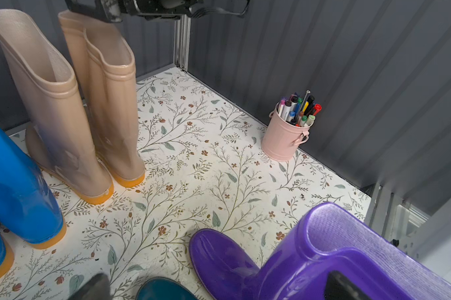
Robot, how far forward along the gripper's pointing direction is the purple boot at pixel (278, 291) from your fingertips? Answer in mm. I'd say 76mm.
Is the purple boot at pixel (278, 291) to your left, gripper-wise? No
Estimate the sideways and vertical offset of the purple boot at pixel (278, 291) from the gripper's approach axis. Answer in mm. It's 62mm to the right and 121mm down in the gripper's frame.
